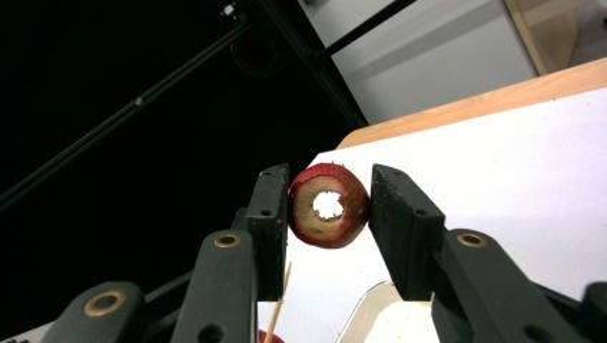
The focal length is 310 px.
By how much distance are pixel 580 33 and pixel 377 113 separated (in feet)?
3.082

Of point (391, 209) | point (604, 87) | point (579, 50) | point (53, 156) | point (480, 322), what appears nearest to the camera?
point (480, 322)

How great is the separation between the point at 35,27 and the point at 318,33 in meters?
1.229

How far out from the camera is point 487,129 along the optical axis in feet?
1.132

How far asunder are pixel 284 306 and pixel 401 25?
1.485m

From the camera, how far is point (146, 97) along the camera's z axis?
3.915 feet

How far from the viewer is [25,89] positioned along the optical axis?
101.5 cm

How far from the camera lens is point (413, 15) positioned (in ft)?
4.630

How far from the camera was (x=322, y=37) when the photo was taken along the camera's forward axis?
67.66 inches

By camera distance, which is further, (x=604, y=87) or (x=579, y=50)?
(x=579, y=50)

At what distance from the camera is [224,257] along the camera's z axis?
0.062 m

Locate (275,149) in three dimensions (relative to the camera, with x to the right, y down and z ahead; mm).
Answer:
(-133, -106, 1515)

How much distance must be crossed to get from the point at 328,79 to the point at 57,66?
109.1 cm

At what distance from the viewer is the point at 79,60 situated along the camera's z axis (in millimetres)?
1095

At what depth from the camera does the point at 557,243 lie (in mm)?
203

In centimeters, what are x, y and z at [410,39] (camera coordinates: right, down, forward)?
(51.4, -63.3, 148.4)

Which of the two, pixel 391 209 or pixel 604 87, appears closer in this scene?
pixel 391 209
